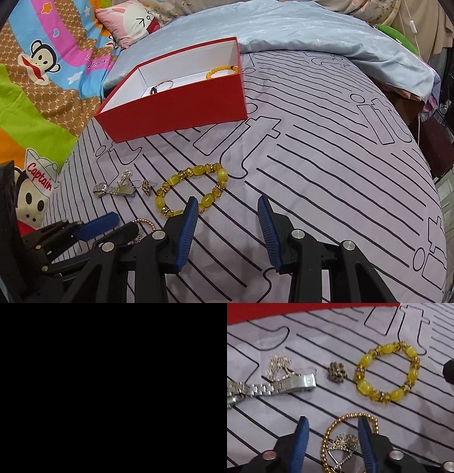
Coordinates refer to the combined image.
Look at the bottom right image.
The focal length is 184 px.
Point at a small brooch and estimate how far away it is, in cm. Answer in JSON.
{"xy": [337, 373], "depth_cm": 15.1}
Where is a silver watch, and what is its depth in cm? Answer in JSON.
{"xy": [261, 388], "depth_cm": 14.4}
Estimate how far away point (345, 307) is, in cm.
21.4
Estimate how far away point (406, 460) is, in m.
0.07
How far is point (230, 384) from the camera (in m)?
0.14
